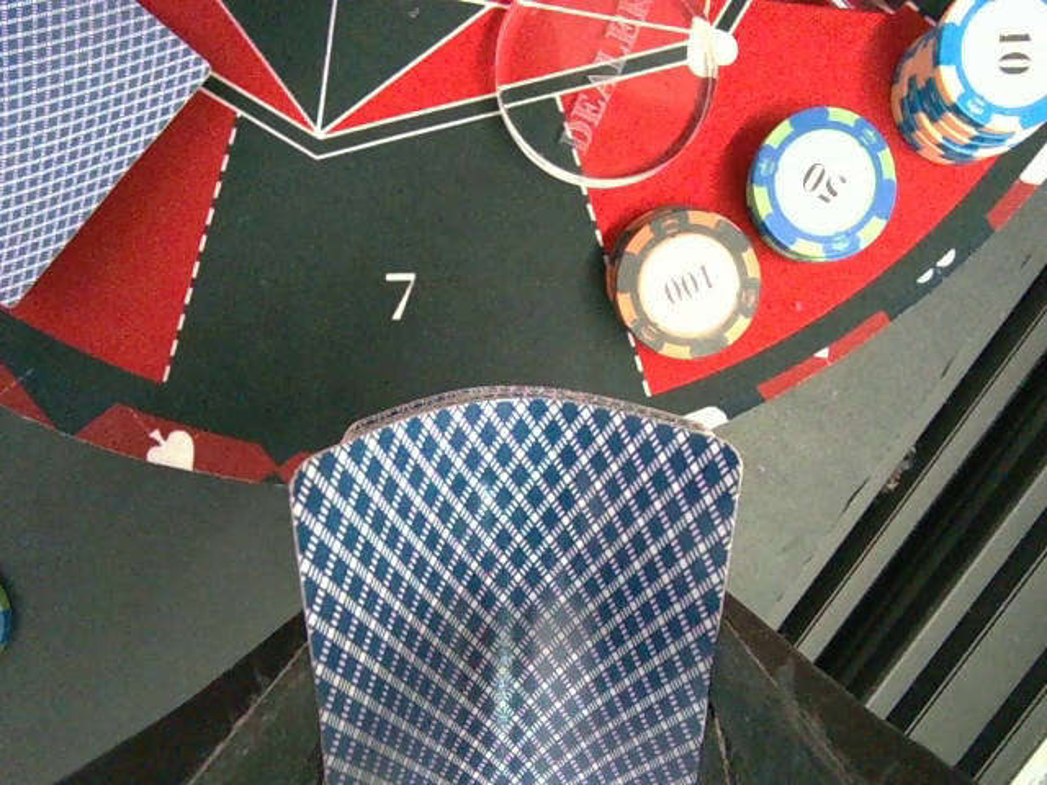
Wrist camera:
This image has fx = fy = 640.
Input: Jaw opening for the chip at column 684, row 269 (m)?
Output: 0.040 m.
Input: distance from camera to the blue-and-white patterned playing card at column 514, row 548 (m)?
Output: 0.081 m.
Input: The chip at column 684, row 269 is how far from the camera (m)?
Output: 0.173 m.
